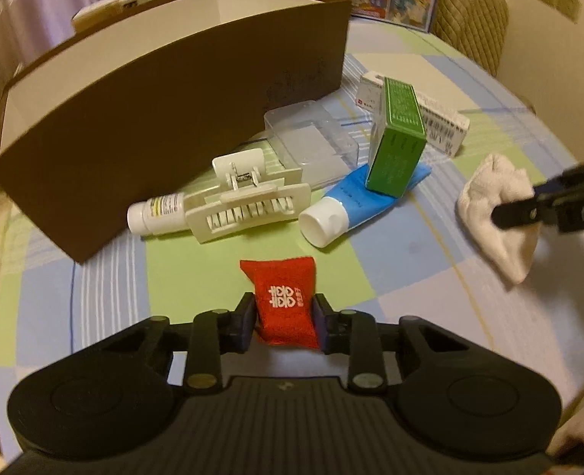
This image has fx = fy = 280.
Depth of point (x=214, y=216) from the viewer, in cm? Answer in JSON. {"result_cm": 18.6}
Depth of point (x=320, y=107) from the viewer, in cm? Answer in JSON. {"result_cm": 24.4}
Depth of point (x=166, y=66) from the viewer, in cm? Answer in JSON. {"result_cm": 14.4}
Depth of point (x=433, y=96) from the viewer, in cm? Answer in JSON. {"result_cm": 32.1}
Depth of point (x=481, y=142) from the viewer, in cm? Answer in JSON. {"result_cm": 27.5}
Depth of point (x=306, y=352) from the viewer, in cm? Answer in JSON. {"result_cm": 16.1}
